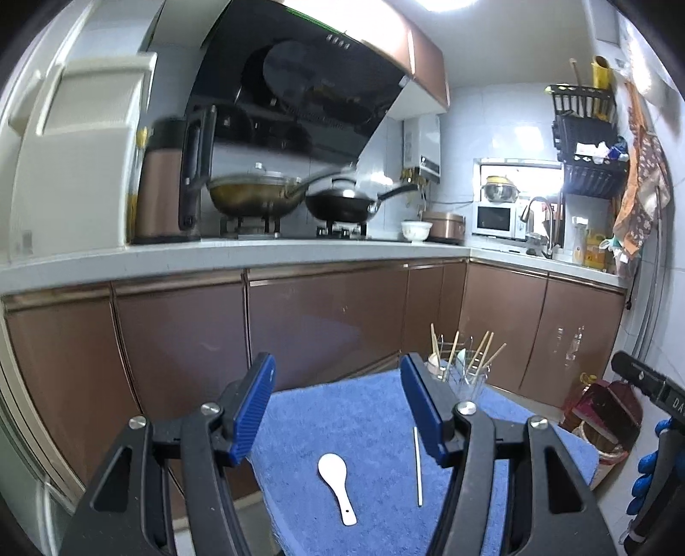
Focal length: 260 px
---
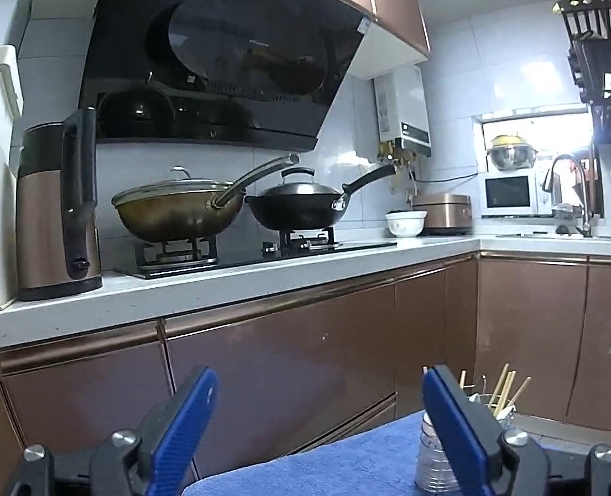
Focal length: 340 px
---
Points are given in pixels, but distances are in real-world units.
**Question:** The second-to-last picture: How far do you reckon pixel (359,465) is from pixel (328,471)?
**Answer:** approximately 58 millimetres

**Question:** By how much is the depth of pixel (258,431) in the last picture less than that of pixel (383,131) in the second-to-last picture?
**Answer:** 908 millimetres

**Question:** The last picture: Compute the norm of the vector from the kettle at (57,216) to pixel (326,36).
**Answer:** approximately 968 millimetres

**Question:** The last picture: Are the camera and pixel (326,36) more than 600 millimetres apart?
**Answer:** yes

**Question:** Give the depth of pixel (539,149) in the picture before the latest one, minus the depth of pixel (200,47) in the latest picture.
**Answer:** 512 millimetres

